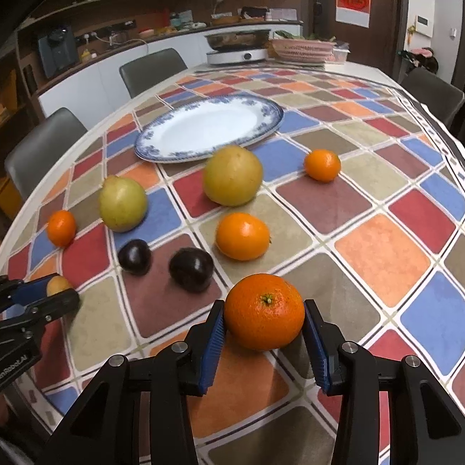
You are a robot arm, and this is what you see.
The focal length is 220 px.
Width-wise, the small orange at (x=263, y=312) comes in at 0.040m.
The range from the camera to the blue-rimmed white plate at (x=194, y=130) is 0.275m.
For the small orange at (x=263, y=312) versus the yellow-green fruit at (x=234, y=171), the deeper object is the yellow-green fruit.
